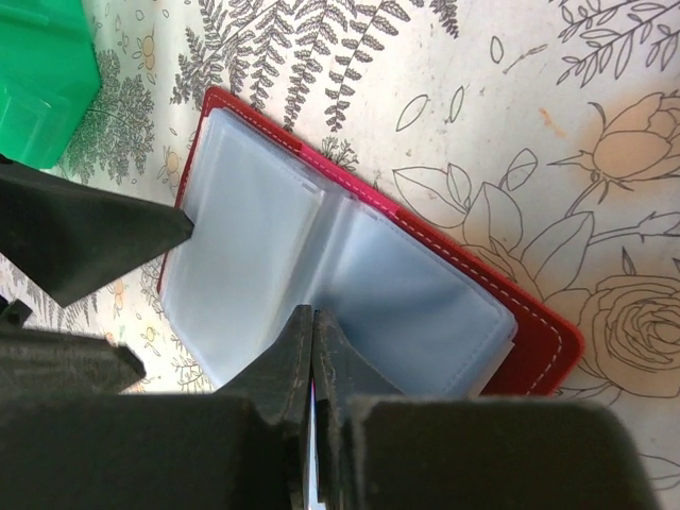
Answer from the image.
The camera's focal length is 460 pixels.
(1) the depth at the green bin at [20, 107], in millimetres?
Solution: about 228 millimetres
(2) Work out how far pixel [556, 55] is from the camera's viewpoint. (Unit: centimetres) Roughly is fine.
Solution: about 10 centimetres
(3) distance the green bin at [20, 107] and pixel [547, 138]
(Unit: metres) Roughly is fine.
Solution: about 0.25 metres
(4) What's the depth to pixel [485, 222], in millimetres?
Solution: about 118 millimetres
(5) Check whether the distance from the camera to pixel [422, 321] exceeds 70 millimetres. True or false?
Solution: true
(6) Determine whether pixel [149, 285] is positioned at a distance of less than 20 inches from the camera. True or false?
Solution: true
